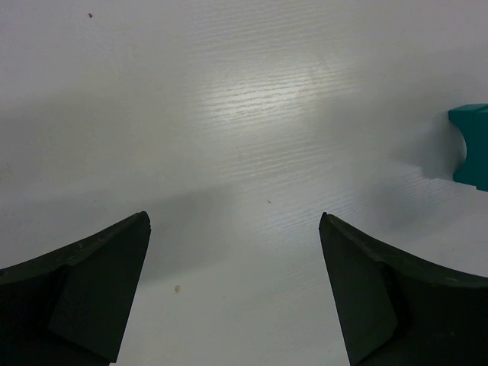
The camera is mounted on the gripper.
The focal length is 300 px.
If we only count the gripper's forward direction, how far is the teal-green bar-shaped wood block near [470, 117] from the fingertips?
5.4 inches
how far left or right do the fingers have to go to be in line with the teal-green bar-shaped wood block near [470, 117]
Right by 8.4 inches
